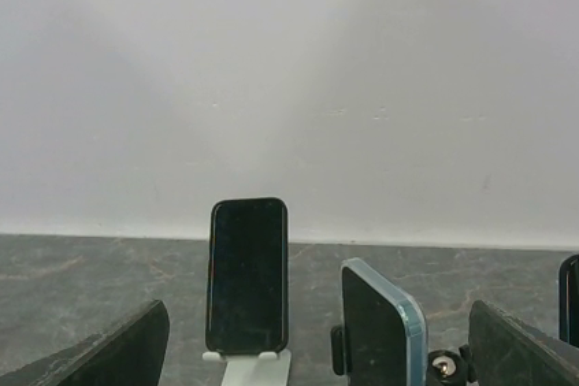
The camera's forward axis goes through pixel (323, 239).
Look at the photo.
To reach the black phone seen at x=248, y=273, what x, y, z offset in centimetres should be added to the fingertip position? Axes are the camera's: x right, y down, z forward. (-6.8, 1.1, 35.2)
